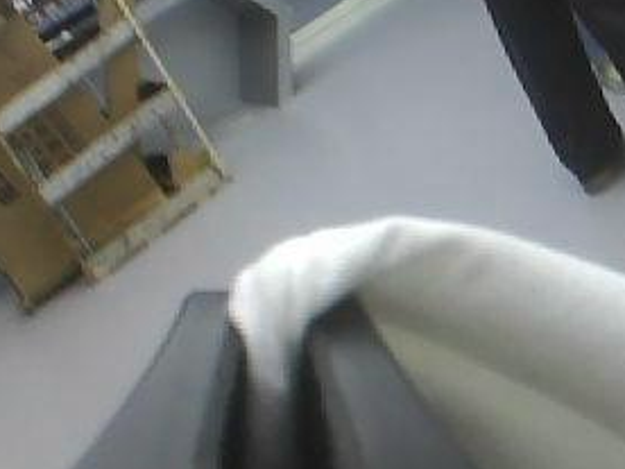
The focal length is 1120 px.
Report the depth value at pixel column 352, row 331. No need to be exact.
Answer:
That's 0.1m.
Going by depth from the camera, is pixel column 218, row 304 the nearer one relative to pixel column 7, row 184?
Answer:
Yes.
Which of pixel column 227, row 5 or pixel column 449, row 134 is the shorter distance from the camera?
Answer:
Pixel column 449, row 134, by the look of it.
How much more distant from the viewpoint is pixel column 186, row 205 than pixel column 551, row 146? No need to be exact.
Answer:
That's about 0.8m.
